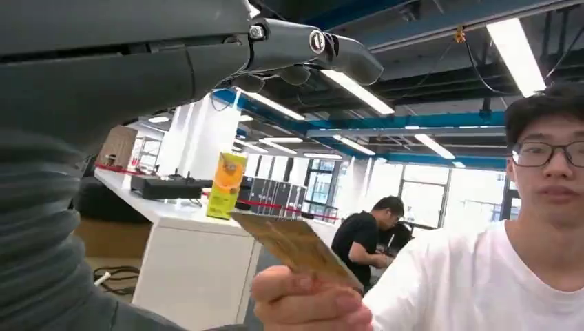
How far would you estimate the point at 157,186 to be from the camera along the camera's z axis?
0.634 m

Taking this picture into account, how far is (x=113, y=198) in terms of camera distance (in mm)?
953
